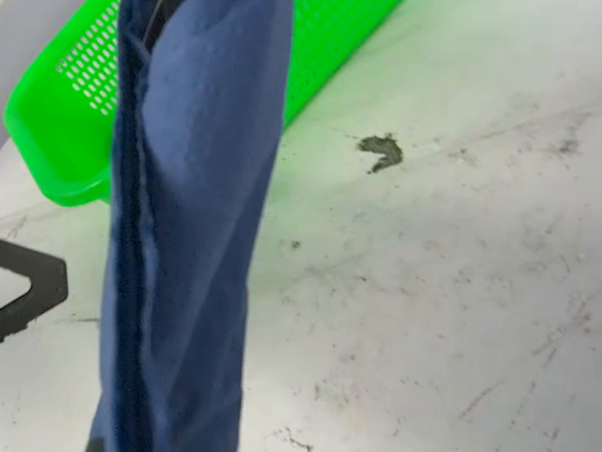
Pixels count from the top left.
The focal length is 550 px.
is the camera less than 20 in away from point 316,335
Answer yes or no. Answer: Yes.
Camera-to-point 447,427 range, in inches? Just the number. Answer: 10.4
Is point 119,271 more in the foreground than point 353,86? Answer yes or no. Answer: Yes.
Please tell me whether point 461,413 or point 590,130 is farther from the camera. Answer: point 590,130
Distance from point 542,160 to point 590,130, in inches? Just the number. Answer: 0.9
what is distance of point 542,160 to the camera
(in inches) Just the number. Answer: 12.2
